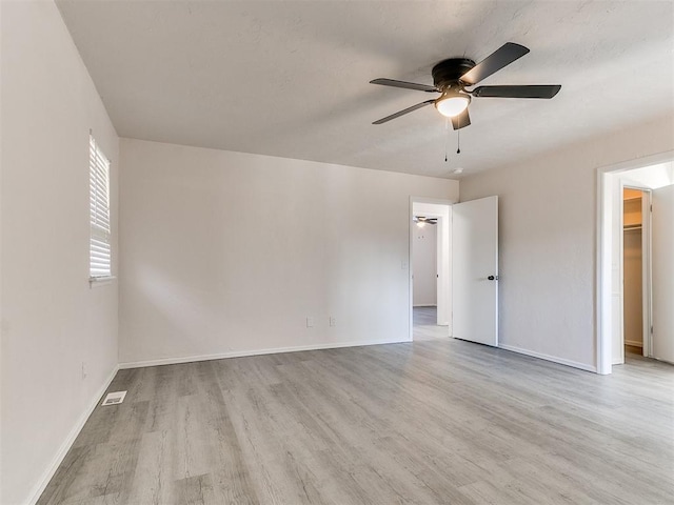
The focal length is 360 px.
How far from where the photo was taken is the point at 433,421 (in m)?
2.59

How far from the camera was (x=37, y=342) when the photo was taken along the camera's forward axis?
1.71m

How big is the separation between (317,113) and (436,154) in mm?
1804

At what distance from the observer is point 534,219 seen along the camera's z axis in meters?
4.50

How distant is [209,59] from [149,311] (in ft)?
9.19

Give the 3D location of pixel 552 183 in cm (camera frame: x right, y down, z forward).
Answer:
(258, -83, 429)

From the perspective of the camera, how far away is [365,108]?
3117 millimetres

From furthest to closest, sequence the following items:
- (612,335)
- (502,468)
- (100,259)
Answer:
(612,335)
(100,259)
(502,468)

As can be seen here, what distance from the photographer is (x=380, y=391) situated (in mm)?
3195

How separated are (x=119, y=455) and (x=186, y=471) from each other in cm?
50

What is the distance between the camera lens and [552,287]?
426 cm

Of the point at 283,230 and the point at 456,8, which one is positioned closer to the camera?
the point at 456,8

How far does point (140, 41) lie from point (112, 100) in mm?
1042

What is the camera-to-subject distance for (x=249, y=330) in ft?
14.5

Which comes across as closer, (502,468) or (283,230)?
(502,468)

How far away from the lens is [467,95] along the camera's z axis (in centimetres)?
238

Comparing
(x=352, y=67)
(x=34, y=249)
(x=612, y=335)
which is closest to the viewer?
(x=34, y=249)

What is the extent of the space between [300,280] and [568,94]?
11.1ft

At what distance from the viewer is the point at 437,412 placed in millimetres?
2734

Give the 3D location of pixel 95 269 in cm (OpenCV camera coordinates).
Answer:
(-196, 14, 291)

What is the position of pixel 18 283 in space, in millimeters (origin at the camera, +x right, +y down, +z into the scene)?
(-1348, 131, 1514)

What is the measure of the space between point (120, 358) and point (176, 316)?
2.23 ft
